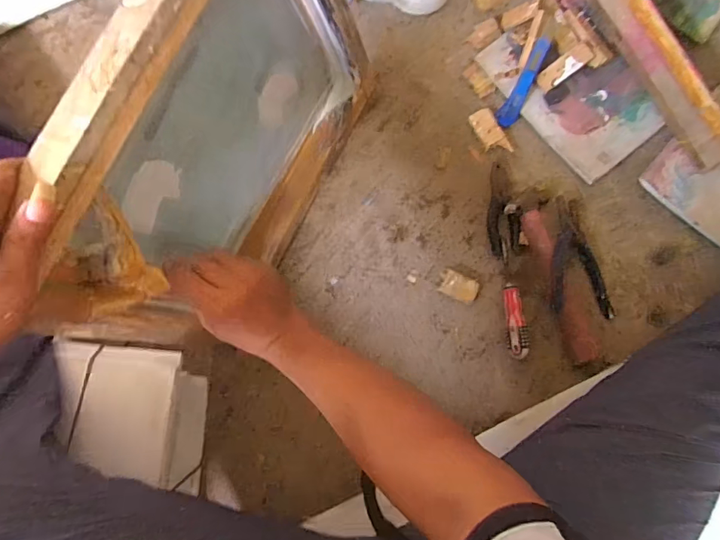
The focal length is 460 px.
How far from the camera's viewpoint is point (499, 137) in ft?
2.247

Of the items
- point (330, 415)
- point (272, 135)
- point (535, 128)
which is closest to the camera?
point (330, 415)

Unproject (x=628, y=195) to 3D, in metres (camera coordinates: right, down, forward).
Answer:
(0.408, -0.113, 0.659)

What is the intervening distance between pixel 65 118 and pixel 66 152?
0.093ft

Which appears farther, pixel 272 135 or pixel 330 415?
pixel 272 135

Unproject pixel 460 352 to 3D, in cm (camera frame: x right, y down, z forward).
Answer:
(14.9, 12.2, 66.2)

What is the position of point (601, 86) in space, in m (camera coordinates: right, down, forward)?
(0.372, -0.282, 0.672)

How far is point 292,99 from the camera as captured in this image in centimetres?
62.2

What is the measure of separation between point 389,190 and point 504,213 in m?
0.177

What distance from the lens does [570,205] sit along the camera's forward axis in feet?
2.198

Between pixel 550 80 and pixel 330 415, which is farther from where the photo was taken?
pixel 550 80

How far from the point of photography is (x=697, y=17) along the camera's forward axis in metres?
0.661

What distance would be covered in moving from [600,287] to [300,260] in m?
0.447

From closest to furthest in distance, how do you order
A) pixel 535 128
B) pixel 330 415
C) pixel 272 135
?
1. pixel 330 415
2. pixel 272 135
3. pixel 535 128

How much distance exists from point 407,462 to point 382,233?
15.08 inches

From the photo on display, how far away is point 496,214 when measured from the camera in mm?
674

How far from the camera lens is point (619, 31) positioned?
62.8 cm

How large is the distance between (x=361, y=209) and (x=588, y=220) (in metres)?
0.346

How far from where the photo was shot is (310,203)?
700 mm

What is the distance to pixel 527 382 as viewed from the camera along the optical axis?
2.129 ft

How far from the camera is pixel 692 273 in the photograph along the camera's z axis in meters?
0.639

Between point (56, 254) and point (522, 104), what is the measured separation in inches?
24.37
